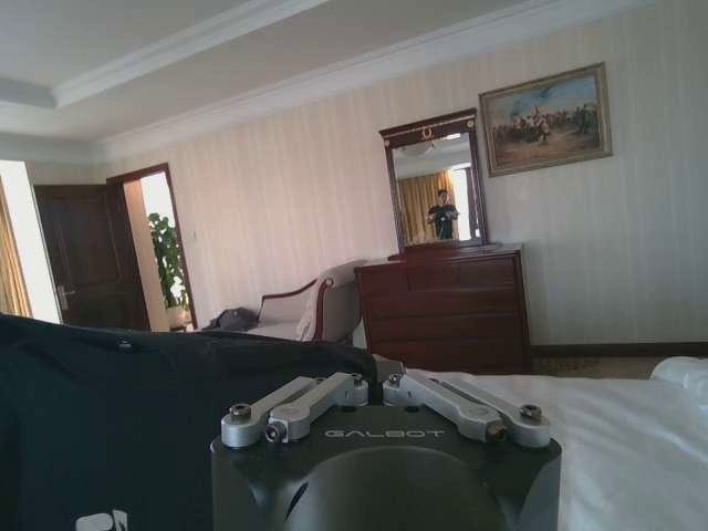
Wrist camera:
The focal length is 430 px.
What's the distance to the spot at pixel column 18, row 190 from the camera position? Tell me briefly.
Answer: Roughly 4.04 m.
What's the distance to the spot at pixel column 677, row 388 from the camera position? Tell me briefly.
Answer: Roughly 1.19 m.
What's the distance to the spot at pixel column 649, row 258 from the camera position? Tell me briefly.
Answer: Roughly 2.83 m.
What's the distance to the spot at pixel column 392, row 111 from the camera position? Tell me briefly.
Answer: Roughly 3.37 m.
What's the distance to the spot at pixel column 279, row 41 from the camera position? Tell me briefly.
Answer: Roughly 2.90 m.
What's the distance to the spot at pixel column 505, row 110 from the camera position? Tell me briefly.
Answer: Roughly 3.04 m.
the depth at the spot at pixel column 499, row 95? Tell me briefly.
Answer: 3.04 m, roughly.
